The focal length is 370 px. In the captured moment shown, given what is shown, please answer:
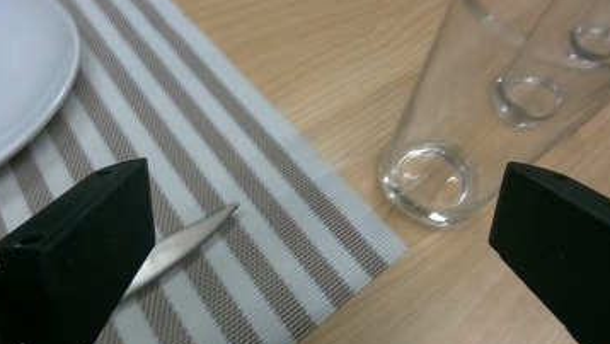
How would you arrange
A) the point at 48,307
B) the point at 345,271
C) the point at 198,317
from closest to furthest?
the point at 48,307 → the point at 198,317 → the point at 345,271

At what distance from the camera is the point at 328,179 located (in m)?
0.20

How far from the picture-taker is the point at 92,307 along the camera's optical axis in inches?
2.64

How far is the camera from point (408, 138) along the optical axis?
17.0 centimetres

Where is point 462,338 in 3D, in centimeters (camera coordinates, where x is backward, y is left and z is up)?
(-16.8, -7.0, -7.4)

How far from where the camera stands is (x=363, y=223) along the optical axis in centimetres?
19.2

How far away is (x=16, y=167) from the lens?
0.603 ft

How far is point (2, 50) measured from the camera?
222mm

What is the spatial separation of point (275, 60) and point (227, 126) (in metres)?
0.07

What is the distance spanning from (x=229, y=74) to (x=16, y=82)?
126 mm

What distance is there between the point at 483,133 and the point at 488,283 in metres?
0.09

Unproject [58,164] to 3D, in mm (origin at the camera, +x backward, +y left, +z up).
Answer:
(-188, 130, 4)

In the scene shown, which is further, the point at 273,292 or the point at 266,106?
the point at 266,106

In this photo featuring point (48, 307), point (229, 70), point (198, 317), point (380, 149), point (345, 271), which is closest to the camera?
point (48, 307)

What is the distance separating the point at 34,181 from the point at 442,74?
197 mm

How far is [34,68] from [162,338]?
0.586 ft

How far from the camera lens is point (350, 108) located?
0.24m

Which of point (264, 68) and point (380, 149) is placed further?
point (264, 68)

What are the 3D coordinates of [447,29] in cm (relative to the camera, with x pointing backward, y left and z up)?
(-13.3, -5.1, 5.1)

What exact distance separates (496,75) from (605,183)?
162 millimetres

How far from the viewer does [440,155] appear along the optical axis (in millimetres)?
158

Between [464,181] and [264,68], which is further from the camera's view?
[264,68]

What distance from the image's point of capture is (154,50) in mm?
245
